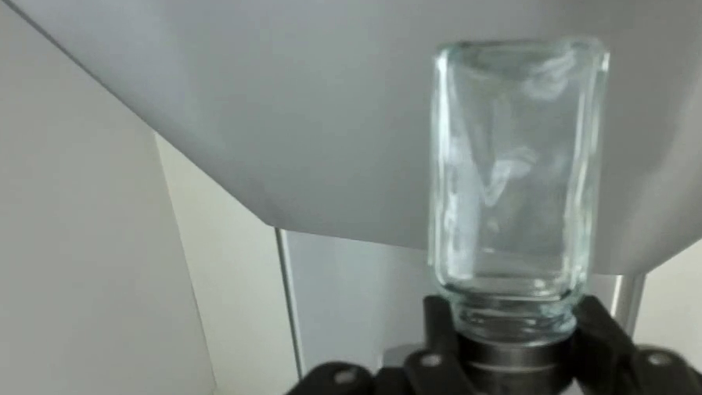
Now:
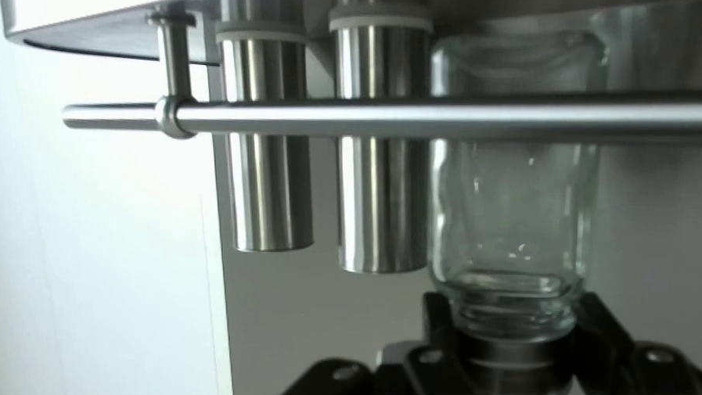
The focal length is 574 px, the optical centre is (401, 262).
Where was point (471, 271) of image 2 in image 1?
moved
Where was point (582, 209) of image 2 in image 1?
moved
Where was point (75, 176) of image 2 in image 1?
out of view
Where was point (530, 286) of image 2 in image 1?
moved
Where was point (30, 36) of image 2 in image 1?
out of view
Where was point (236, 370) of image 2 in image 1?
out of view
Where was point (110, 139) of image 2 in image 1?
out of view
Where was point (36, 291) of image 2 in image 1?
out of view
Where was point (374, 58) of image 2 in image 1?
out of view
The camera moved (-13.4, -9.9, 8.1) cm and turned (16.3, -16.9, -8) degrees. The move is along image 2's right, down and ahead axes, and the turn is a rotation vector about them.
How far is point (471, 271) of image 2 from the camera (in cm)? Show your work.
Match in image 1: it moved, so can't triangulate
Depth: about 15.6 cm
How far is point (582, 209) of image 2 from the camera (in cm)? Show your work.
Match in image 1: it moved, so can't triangulate
Depth: about 14.9 cm
